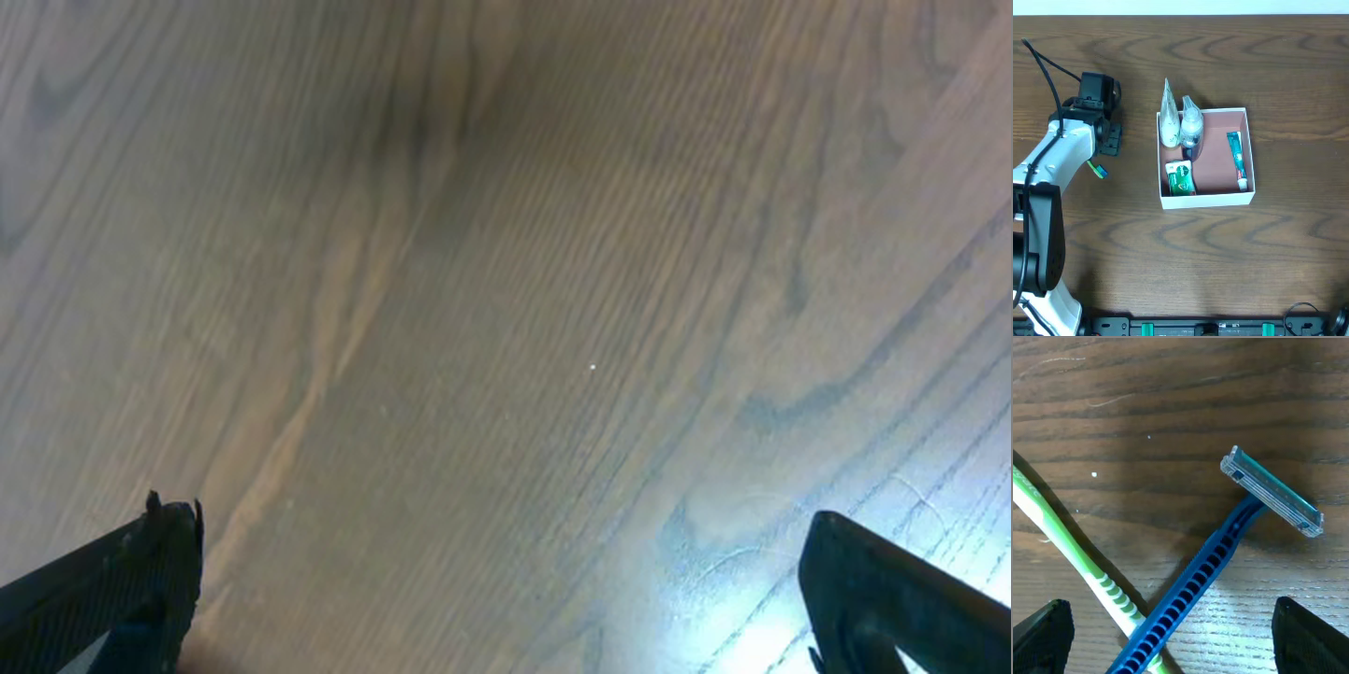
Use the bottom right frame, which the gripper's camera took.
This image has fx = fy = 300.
Depth estimate for the crossed blue razor at (x=1211, y=565), please. Reply in plain English. Answer: Approximately 12.0 centimeters.
Need depth of the spot at pixel (x=1030, y=606) from the camera. Reply in plain English. Answer: It's roughly 15.7 centimeters from the lens.
In this picture, how far from the camera is the spot at pixel (x=1290, y=656)? Reply in plain English. Answer: That's 9.4 centimeters.
